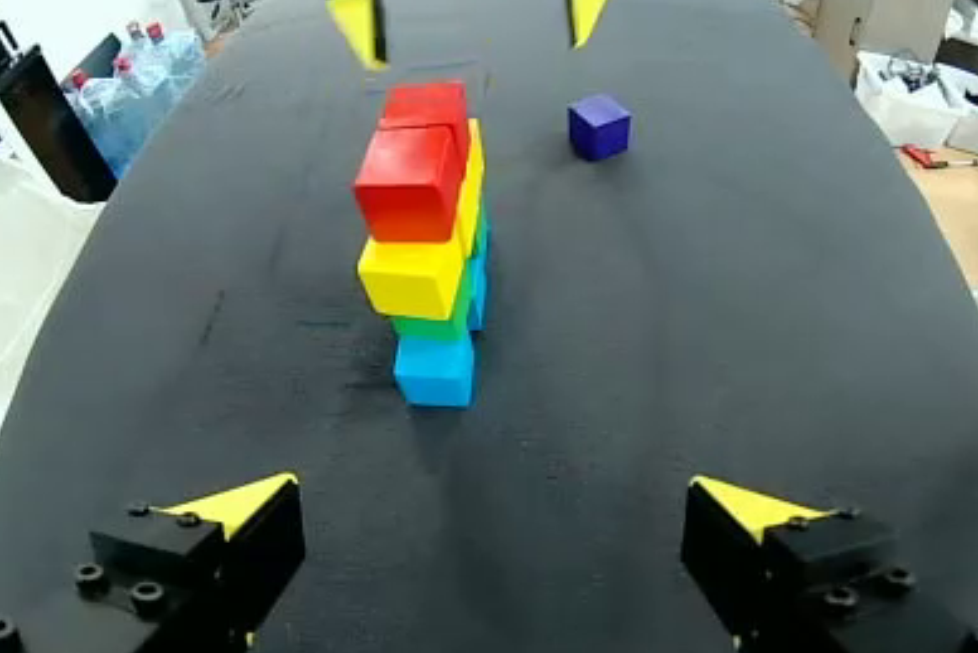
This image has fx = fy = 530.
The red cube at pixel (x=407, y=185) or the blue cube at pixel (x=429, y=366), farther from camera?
the blue cube
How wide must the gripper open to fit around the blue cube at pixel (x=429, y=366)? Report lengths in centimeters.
roughly 3.5 centimeters
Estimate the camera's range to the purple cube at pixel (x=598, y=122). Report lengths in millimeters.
roughly 323 millimeters
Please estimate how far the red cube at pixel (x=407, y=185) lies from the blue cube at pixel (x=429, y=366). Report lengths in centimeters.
roughly 8.9 centimeters
